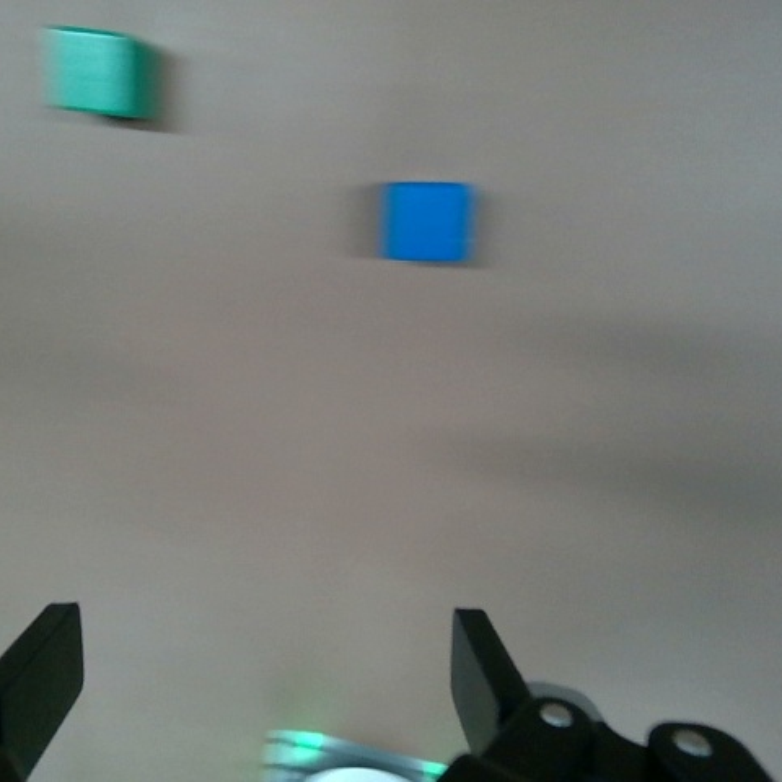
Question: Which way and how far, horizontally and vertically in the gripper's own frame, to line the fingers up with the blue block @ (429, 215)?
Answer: Right: 0.088 metres and up: 0.146 metres.

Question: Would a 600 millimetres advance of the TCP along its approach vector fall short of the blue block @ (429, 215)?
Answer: No.

